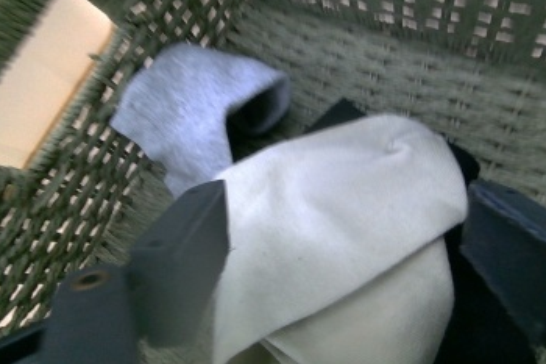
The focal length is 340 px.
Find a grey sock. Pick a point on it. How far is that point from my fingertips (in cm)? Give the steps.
Where the fingertips would meet: at (342, 204), depth ≈ 11.2 cm
Grey sock: at (194, 110), depth ≈ 16.9 cm
Forward = object depth − fingertip depth = 16.9 − 11.2 = 5.7 cm
Right of the fingertips ≈ -7.0 cm
Down from the fingertips ≈ -4.3 cm
Total distance = √(forward² + right² + down²) = √(5.7² + (-7.0)² + (-4.3)²) = 10.0 cm
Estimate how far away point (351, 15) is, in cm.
21.0
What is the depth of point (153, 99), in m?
0.171
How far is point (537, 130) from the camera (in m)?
0.172
